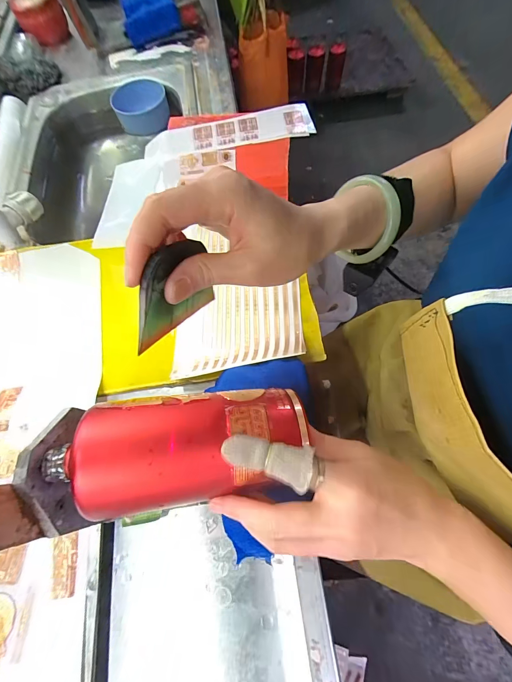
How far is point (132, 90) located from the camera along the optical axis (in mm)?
627

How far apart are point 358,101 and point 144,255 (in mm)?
2210

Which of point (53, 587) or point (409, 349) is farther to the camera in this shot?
point (53, 587)

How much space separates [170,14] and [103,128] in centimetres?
28.0

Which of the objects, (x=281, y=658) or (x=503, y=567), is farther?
(x=281, y=658)

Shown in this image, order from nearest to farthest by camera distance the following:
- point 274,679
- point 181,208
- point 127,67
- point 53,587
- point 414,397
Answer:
point 181,208
point 414,397
point 274,679
point 53,587
point 127,67

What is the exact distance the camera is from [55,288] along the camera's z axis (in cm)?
41.9

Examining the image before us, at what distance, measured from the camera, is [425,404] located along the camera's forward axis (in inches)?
8.19

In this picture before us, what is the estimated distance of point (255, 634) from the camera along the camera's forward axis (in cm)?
26.5

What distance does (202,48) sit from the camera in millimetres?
665

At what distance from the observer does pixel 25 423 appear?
34.1 centimetres

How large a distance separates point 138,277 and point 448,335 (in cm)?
18.0

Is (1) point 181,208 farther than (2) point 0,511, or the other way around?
(2) point 0,511

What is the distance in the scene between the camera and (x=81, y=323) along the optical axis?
1.324ft

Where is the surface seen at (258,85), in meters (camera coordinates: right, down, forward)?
(0.008, -0.837, 0.968)

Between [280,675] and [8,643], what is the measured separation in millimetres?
251

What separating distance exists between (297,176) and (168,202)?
148.9cm

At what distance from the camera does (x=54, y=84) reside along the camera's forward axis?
637 millimetres

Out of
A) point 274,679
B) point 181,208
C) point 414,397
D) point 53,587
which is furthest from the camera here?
point 53,587

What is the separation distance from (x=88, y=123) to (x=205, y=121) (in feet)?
0.971

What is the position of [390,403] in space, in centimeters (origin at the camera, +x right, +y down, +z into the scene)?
(15.5, 7.1, 34.0)

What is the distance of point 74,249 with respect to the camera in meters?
0.439

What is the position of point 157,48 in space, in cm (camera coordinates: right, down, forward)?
(-22.6, -66.8, 67.4)
